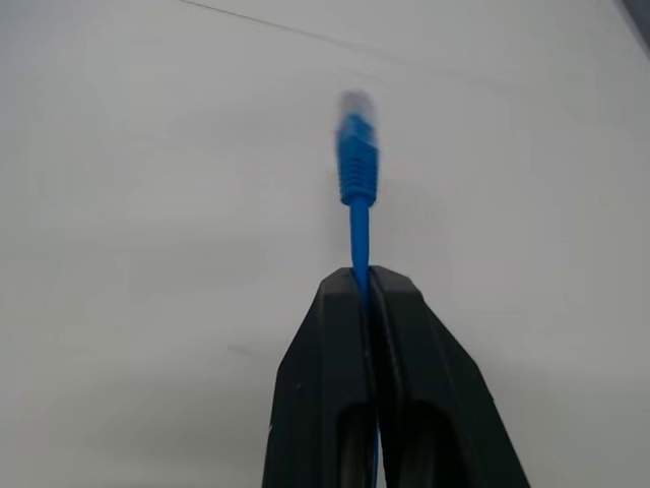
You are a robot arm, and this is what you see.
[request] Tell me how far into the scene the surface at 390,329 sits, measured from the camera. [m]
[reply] The depth is 0.068 metres.
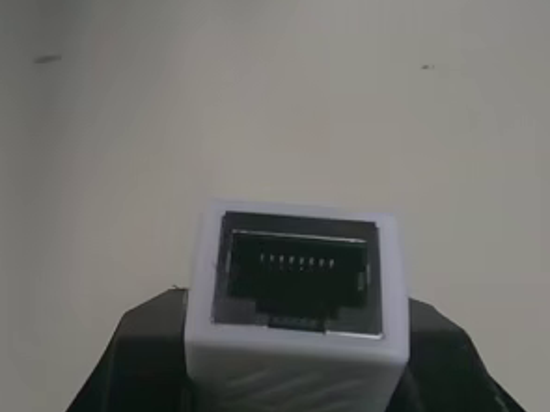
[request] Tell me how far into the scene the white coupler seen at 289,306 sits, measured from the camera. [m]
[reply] The depth is 0.072 metres.
